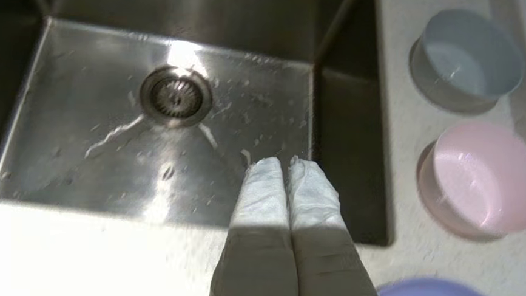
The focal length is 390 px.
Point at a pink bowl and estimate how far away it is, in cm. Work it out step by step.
Pixel: (483, 178)
Edges: (476, 122), (488, 237)
Apparent size = √((488 - 476)² + (237 - 122)²) = 116 px
Actual size ≈ 12.1 cm
Depth = focal length × actual size / apparent size = 390 × 12.1 / 116 = 40.7 cm
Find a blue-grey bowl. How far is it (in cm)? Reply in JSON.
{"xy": [465, 59], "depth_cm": 48.7}
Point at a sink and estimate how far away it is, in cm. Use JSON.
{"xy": [98, 148], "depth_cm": 61.3}
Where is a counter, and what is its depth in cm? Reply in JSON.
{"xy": [414, 128], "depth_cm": 44.2}
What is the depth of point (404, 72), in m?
0.47
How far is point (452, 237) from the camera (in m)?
0.40
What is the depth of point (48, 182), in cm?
58.1
